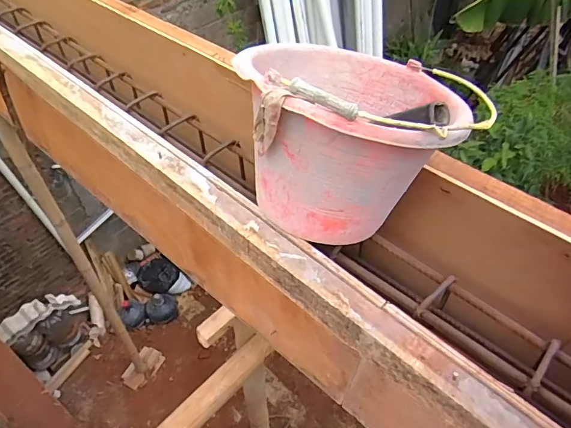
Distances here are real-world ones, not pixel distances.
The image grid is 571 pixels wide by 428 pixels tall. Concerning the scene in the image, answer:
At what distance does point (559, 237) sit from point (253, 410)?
1.270m

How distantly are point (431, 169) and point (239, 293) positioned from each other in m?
0.411

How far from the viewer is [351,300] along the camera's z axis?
0.506 metres

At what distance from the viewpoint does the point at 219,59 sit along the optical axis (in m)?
0.804

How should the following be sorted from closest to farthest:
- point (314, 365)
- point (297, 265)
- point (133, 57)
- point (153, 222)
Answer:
point (297, 265) < point (314, 365) < point (153, 222) < point (133, 57)

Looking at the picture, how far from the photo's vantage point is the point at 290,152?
48.4cm

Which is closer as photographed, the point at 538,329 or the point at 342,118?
the point at 342,118

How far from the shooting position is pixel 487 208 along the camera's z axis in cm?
57.8

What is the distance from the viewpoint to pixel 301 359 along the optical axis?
0.756 meters

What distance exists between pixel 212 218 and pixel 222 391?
49.0cm

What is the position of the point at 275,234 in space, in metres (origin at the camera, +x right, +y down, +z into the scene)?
(-0.014, 0.027, 0.570)

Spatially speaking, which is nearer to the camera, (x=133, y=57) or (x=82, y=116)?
(x=82, y=116)

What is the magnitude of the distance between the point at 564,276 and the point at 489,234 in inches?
4.04

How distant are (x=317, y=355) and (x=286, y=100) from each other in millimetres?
455

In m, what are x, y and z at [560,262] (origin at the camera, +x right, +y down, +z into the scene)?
(0.353, 0.063, 0.547)

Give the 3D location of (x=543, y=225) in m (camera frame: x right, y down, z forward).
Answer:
(0.326, 0.014, 0.538)

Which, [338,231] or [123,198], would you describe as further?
[123,198]

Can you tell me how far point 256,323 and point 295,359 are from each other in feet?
0.333

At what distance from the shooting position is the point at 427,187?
24.30 inches

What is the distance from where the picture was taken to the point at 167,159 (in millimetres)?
663

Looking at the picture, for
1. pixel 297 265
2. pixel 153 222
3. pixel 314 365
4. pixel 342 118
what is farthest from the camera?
pixel 153 222

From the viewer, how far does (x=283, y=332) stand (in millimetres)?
742

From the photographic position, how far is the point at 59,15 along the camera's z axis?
120.0 centimetres
